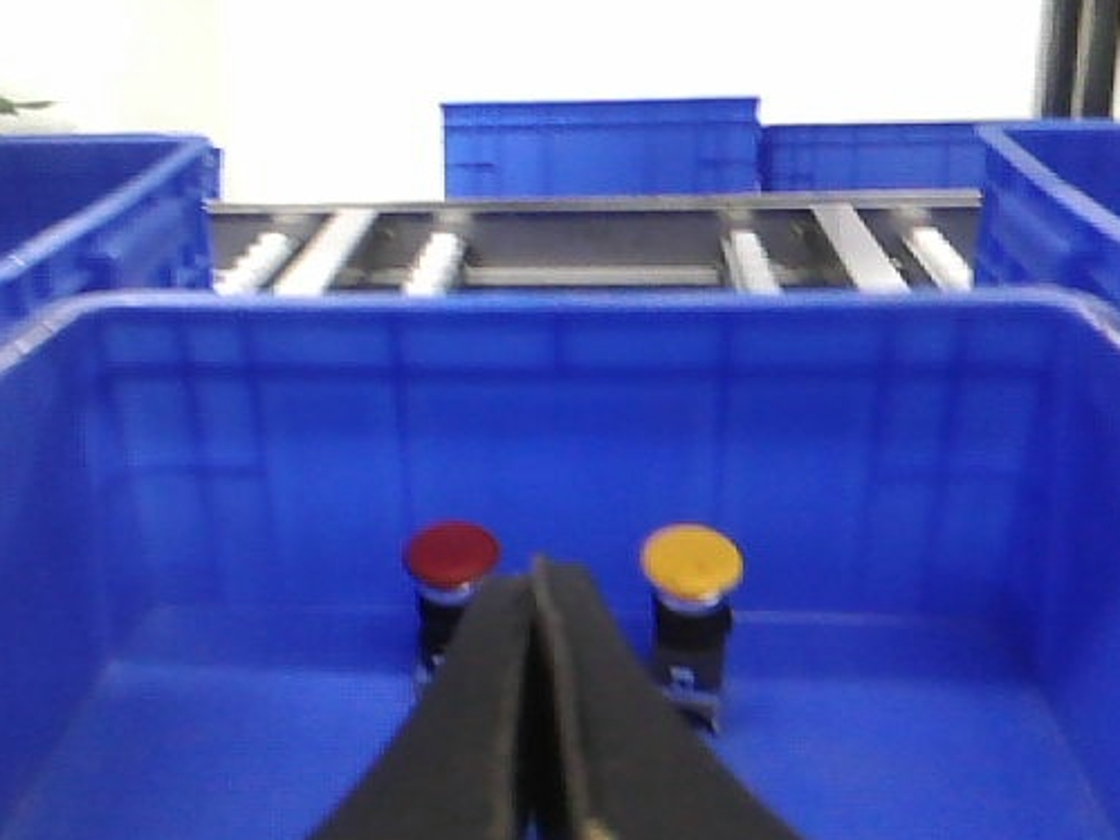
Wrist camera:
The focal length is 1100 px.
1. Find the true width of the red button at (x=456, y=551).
Width-wise, the red button at (x=456, y=551) comes in at 3.7 cm.
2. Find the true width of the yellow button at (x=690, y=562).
Width-wise, the yellow button at (x=690, y=562) comes in at 3.8 cm.
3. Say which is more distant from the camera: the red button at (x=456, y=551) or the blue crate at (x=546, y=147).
Comparing how far the red button at (x=456, y=551) and the blue crate at (x=546, y=147) are from the camera, the farther is the blue crate.
